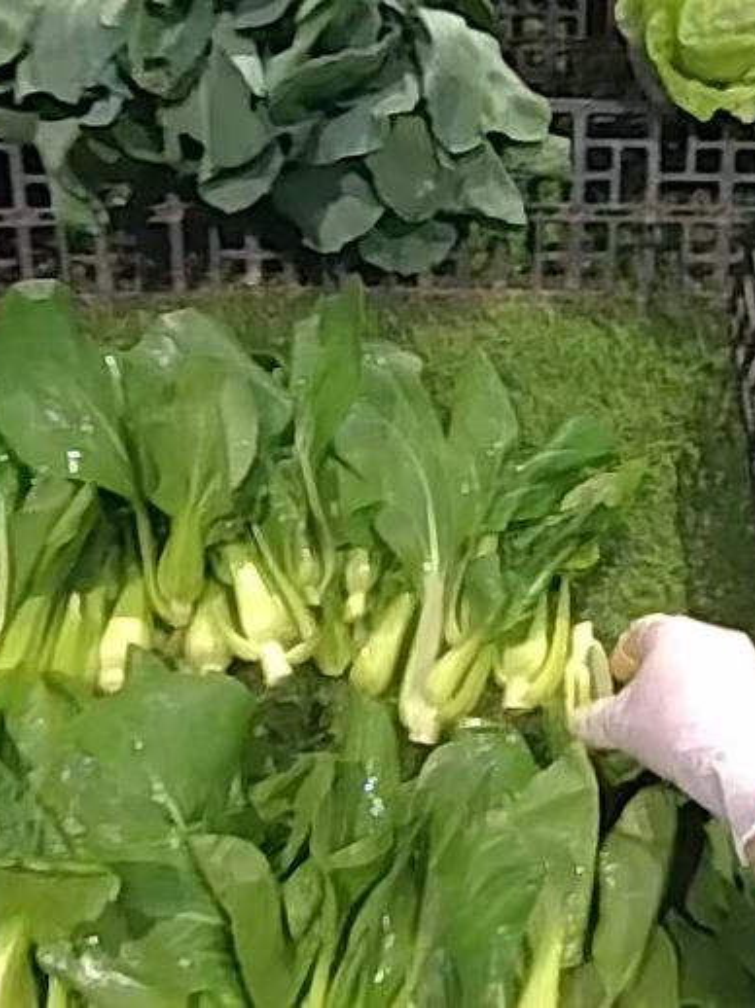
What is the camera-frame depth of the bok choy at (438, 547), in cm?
57.3
